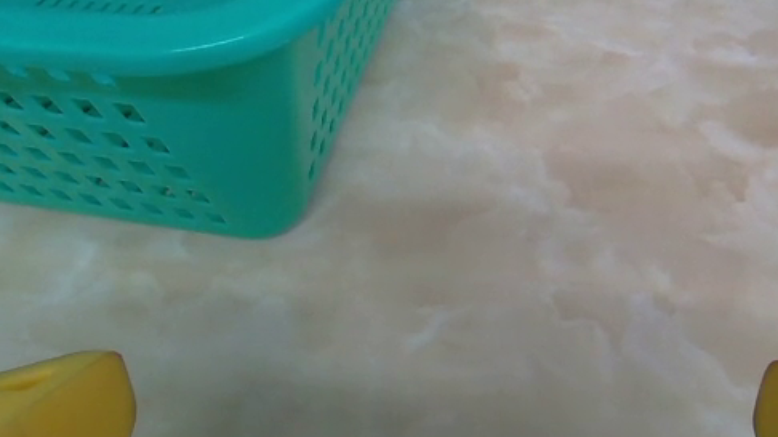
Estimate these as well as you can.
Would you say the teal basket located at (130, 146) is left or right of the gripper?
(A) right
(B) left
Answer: (B) left
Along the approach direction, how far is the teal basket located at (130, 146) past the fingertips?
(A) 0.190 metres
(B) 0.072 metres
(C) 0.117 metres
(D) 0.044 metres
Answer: (B) 0.072 metres
